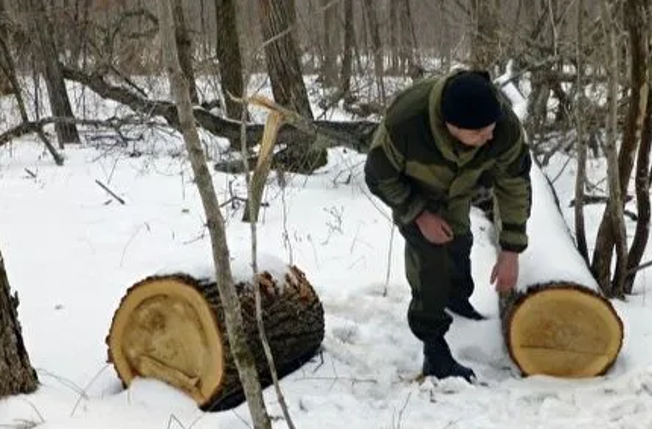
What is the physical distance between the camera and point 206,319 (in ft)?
9.35

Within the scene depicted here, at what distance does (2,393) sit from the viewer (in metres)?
2.78

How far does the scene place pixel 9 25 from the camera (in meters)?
7.93

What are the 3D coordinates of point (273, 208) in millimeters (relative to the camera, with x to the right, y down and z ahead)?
(-426, -50, 6017)

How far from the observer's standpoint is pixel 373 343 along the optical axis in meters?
3.65

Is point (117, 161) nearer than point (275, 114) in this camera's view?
No

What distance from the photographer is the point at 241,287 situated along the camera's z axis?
295cm

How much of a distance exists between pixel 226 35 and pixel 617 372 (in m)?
6.15

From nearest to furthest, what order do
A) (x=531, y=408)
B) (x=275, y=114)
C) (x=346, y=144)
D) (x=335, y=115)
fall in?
(x=275, y=114)
(x=531, y=408)
(x=346, y=144)
(x=335, y=115)

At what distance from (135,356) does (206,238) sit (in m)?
2.30

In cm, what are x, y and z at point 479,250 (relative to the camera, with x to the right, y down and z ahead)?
(99, 23, 481)

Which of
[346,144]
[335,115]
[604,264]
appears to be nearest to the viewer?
[604,264]

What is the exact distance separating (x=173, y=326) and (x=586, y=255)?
2.29 meters

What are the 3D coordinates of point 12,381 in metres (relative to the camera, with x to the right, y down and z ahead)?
(-1.19, 0.63, 2.81)

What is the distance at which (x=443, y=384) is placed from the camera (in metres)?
3.15

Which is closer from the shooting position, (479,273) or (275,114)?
(275,114)

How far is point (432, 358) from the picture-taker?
3302mm

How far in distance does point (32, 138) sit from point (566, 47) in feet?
21.1

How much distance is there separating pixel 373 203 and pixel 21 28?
493 cm

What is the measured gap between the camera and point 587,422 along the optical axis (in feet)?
9.14

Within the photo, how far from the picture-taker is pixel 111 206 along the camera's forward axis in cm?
613

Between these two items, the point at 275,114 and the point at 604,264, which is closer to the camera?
the point at 275,114

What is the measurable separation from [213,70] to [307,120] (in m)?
3.73
